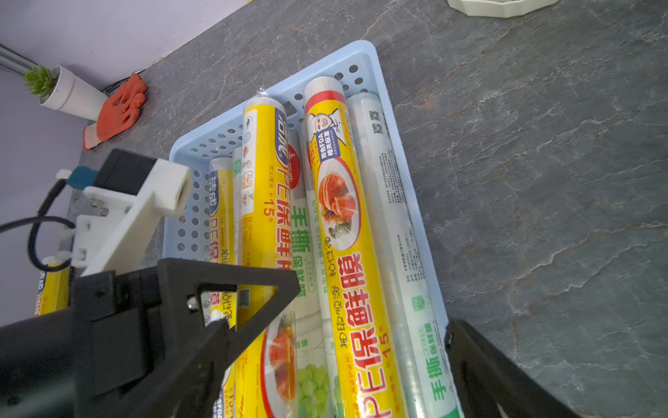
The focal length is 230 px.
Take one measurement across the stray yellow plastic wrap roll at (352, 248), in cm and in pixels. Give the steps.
Actual span ≈ 3.7 cm
Opposite edges: (323, 253), (373, 245)
Span in pixels = √((373 − 323)² + (253 − 245)²) = 51 px
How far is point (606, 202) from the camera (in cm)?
17.9
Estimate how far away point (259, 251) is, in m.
0.16
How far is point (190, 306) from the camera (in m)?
0.11
